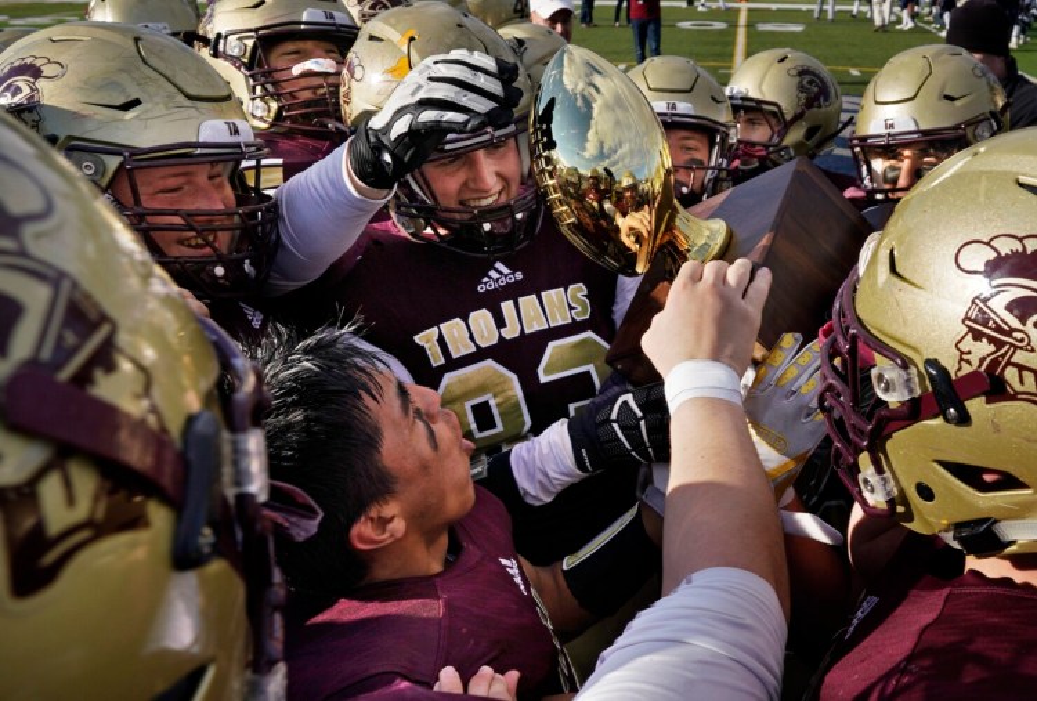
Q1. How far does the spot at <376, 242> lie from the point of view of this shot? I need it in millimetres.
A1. Approx. 1786 millimetres

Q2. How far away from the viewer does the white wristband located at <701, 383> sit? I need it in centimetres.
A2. Approx. 128 centimetres

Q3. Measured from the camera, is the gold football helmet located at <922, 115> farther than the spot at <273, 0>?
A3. No

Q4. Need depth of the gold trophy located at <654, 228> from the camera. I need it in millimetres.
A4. Approx. 1492 millimetres

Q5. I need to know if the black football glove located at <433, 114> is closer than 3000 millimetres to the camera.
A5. Yes

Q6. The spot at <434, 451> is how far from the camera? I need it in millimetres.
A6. Approx. 1385 millimetres

